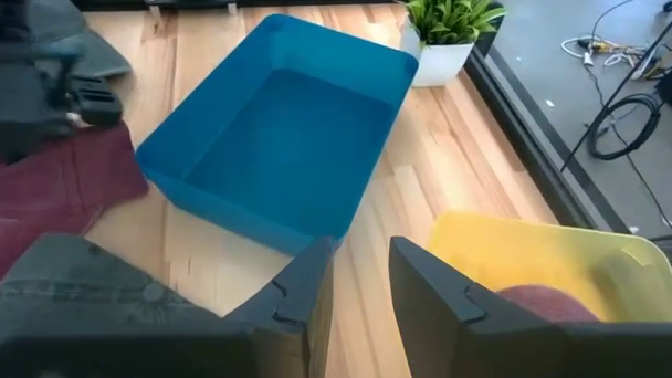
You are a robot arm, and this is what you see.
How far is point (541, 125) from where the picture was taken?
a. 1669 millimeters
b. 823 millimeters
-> a
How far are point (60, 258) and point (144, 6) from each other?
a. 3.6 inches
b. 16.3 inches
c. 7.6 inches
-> b
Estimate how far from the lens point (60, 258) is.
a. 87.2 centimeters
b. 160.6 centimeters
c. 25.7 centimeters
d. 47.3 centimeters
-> c
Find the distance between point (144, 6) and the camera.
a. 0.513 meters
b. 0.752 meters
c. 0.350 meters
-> a
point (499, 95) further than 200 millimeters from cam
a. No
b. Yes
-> b
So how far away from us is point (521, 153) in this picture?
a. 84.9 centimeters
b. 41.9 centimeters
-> b
